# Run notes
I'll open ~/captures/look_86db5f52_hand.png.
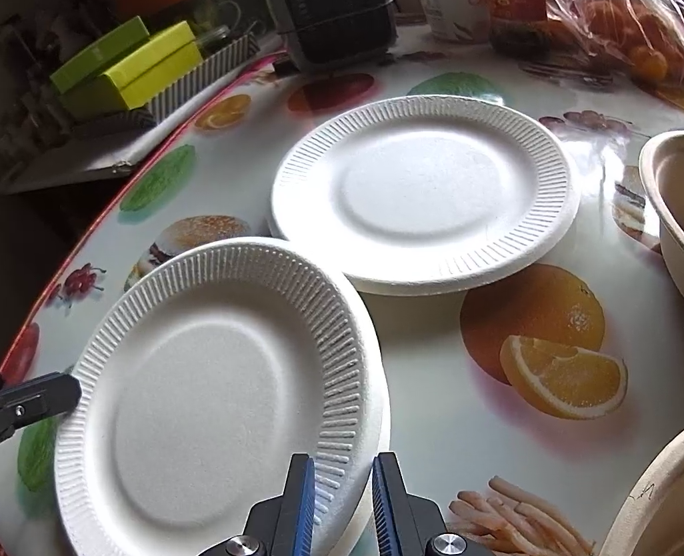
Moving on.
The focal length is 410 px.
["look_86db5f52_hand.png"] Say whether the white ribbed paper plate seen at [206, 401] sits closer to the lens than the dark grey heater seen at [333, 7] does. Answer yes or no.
yes
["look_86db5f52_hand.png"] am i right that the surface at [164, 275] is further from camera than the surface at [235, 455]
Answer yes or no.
yes
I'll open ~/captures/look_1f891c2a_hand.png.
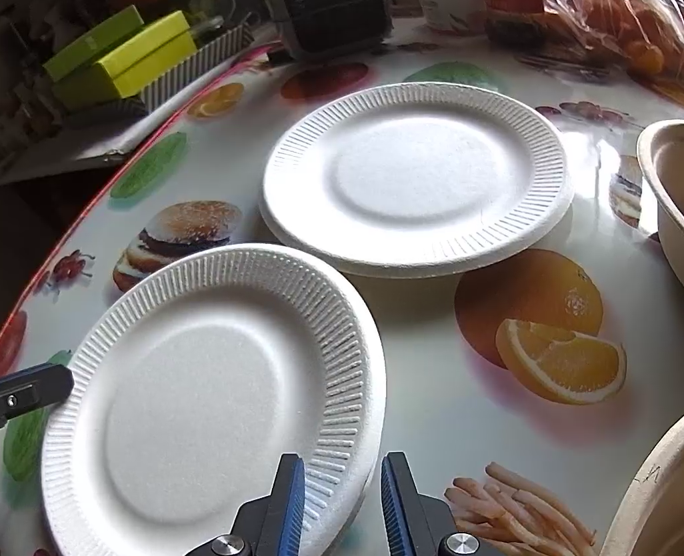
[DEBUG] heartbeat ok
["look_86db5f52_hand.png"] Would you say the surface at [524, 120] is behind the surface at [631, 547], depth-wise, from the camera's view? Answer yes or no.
yes
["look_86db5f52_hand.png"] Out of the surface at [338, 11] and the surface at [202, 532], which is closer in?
surface at [202, 532]
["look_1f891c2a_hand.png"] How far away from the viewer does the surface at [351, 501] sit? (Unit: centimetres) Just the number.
10.9
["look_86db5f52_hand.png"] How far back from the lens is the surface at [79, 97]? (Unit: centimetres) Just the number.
51.9
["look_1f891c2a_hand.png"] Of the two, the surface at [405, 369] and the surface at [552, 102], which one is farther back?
surface at [552, 102]
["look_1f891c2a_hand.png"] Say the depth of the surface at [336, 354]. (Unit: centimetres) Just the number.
14.6
